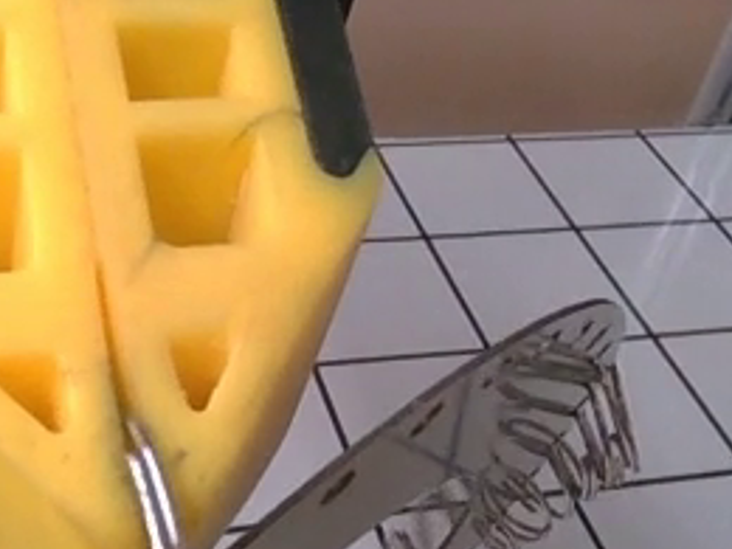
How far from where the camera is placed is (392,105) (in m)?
0.84

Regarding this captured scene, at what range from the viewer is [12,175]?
81 millimetres

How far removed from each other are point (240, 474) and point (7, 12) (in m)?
0.04

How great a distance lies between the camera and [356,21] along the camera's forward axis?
2.598 feet

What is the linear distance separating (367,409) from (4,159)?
493 millimetres

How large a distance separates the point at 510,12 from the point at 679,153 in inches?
6.04

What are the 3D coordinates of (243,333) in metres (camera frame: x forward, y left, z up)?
(0.081, 0.009, -0.004)

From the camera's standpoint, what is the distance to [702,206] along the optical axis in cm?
77.4

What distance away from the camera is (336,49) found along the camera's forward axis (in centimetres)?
9.8

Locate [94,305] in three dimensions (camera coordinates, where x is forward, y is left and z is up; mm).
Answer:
(77, 19, -2)

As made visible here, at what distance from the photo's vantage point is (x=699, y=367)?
64.4cm

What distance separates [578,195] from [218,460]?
2.303 feet

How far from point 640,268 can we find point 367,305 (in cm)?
18.1

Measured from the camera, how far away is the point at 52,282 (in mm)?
76

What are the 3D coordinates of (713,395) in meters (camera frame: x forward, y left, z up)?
(0.626, -0.183, -0.066)

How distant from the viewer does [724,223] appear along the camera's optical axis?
0.76m

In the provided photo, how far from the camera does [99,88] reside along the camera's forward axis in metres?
0.09
